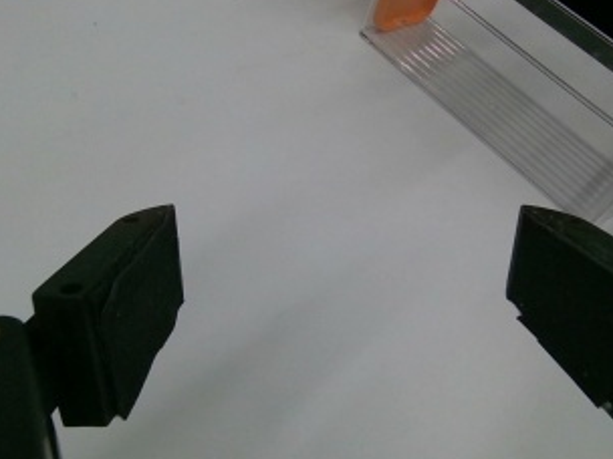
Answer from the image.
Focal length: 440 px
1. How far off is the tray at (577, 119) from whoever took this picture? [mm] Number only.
390
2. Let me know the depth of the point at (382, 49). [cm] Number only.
37.9
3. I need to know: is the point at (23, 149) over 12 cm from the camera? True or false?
true
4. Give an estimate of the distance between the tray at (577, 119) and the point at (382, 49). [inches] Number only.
7.5
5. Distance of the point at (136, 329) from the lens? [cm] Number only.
7.8
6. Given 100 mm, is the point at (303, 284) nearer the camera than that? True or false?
false
